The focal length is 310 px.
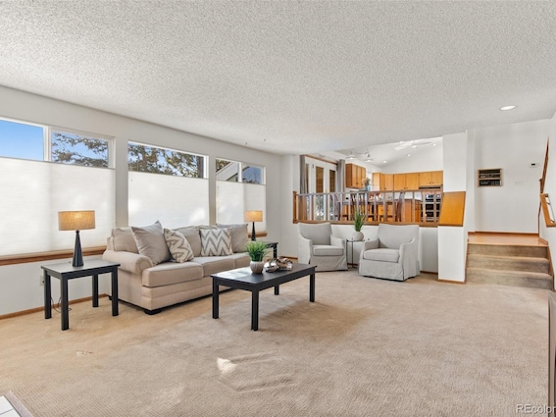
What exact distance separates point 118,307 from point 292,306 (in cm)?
202

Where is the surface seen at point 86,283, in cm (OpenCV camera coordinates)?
(-247, 96, 395)

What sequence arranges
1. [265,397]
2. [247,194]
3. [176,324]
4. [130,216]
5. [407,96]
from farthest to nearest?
[247,194]
[130,216]
[407,96]
[176,324]
[265,397]

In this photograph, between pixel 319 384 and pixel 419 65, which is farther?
pixel 419 65

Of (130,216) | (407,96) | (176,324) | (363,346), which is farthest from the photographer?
(130,216)

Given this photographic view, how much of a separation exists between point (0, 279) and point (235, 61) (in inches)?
132

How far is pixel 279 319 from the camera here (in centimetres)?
330

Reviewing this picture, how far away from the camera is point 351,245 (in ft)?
21.3

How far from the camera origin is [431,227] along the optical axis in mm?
5840

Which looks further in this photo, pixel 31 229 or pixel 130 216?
pixel 130 216

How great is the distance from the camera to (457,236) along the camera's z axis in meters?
5.13

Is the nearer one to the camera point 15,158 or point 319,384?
point 319,384

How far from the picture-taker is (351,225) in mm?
6661

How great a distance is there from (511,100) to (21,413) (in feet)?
17.6

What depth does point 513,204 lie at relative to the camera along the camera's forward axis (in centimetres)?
749

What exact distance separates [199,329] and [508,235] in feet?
23.7

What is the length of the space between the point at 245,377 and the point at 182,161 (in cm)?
401

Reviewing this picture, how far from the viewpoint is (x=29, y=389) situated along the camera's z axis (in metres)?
1.98

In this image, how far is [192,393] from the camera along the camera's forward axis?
77.0 inches

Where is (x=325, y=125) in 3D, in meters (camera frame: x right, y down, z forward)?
(0.73, -1.30, 4.94)

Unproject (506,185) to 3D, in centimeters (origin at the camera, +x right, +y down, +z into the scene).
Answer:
(533, -53, 755)

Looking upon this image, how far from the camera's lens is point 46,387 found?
6.58ft

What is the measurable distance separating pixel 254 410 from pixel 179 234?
2789mm
